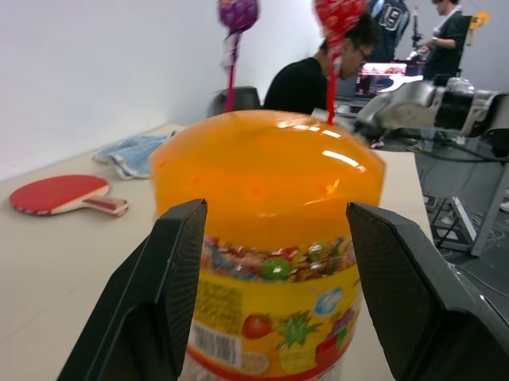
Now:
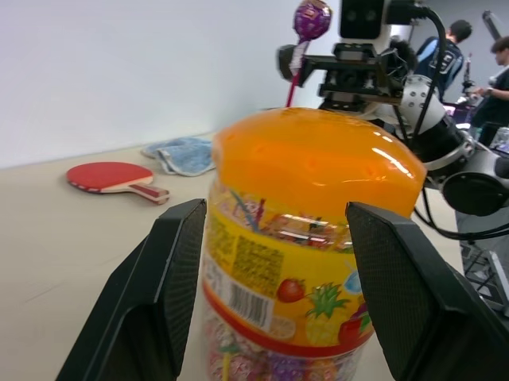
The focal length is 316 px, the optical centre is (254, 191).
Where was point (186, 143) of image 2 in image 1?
[139, 142]
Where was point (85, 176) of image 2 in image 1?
[32, 198]
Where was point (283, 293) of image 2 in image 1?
[249, 330]
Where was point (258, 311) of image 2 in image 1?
[225, 350]
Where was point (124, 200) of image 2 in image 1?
[79, 218]
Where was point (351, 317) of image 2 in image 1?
[325, 338]
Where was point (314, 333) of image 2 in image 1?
[289, 362]
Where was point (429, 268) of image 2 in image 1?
on the gripper
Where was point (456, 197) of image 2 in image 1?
moved
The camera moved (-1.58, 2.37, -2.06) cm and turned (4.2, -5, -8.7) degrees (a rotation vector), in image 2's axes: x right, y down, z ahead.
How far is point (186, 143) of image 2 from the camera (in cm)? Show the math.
Same point in image 1: (139, 142)
Lens distortion: small
With the camera's turn undone = (139, 142) rotated by (-4.2, 5, 8.7) degrees = (177, 152)
Shift in x = 177 - 186 = -9 px, too small to triangulate
Depth ≈ 79.1 cm
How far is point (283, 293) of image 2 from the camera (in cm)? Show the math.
Same point in image 1: (249, 330)
Lens distortion: small
With the camera's turn undone = (249, 330) rotated by (-4.2, 5, 8.7) degrees = (253, 358)
Shift in y = 358 - 293 = 65 px
Pixels from centre = 358 - 191 = 167 px
Depth = (focal length * move down - pixels from centre * move ahead) / shift = (316 * 2.37 - 167 * (-2.06)) / 65 = (748.92 - (-344.02)) / 65 = 1092.94 / 65 = 16.8 cm
